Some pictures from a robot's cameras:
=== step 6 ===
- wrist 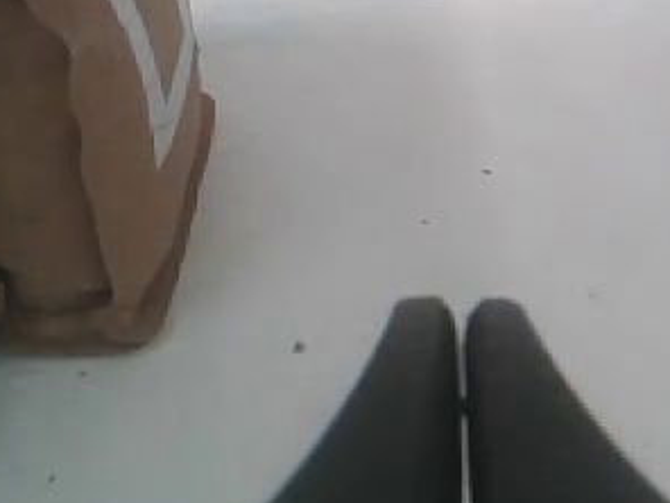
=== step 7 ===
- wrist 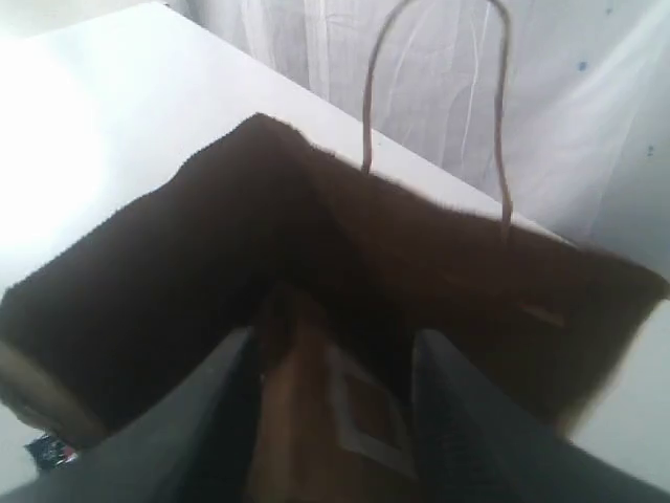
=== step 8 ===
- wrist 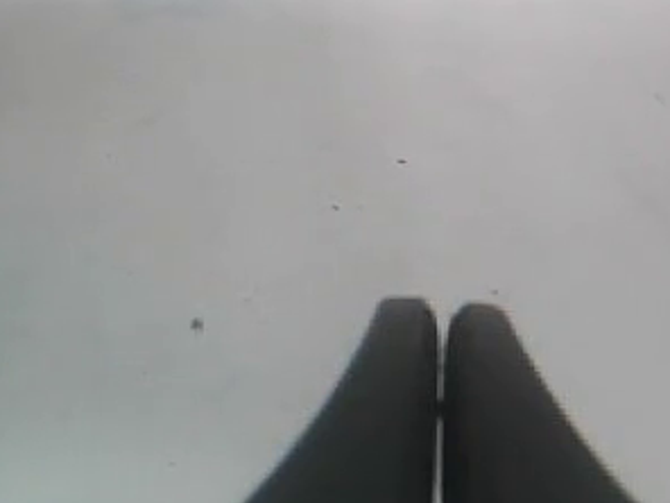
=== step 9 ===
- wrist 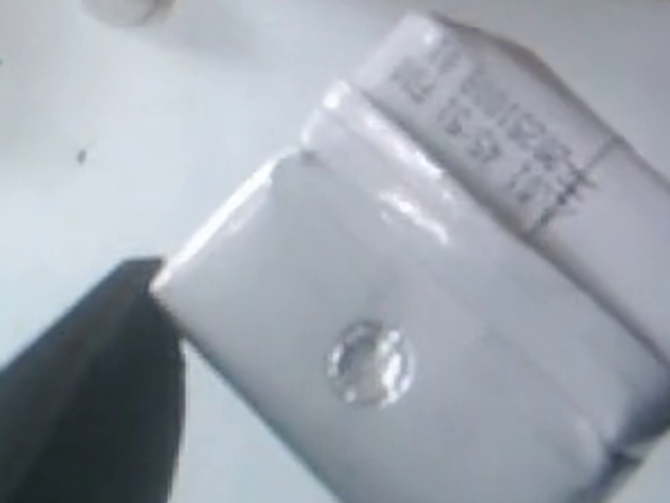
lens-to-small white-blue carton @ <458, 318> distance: 9.8 centimeters
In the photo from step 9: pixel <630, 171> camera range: 9.9 centimeters
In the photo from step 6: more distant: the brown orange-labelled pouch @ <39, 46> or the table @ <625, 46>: The table
